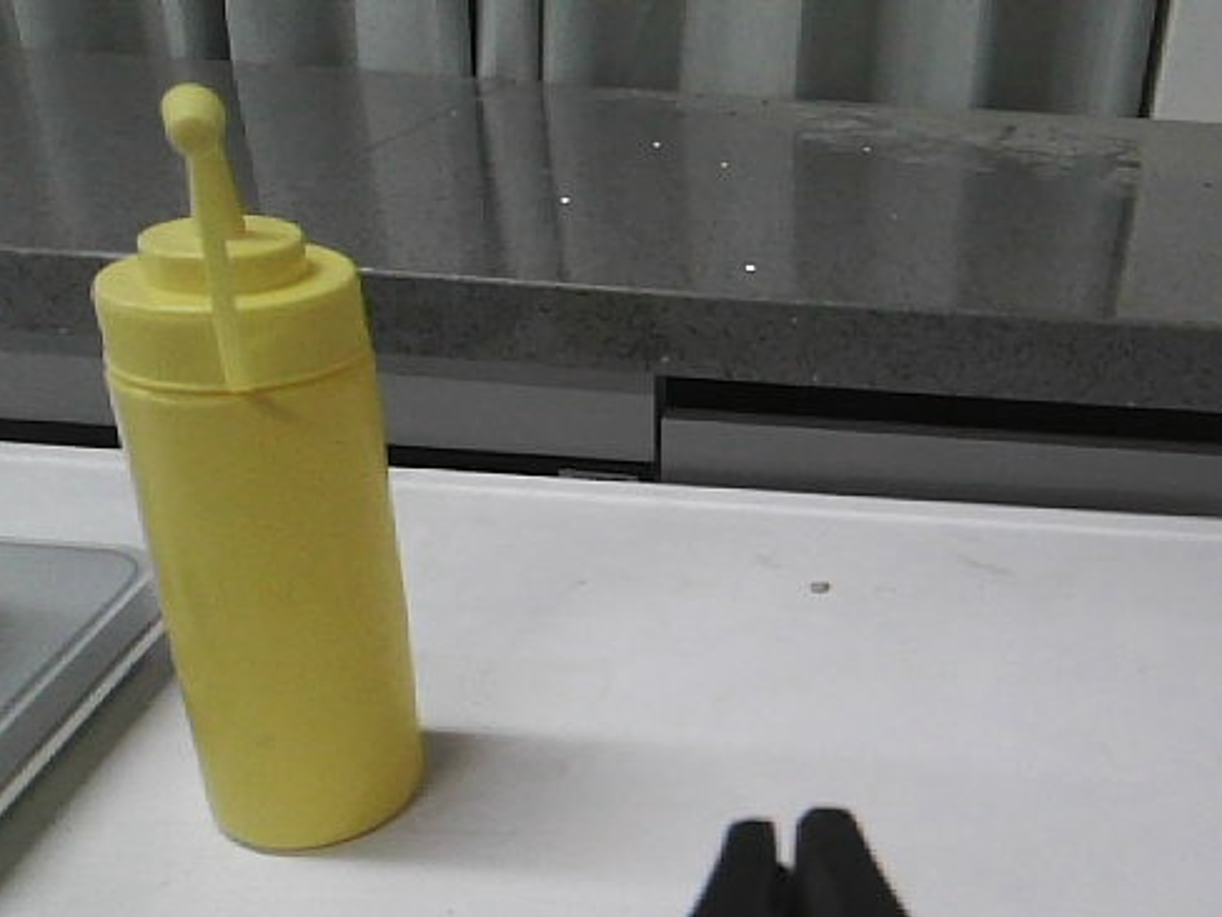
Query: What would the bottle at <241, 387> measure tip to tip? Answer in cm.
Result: 20.3 cm
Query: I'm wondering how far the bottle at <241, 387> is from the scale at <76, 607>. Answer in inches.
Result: 6.4 in
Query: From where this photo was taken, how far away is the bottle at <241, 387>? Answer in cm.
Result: 29.0 cm
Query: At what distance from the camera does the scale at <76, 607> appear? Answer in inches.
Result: 15.9 in
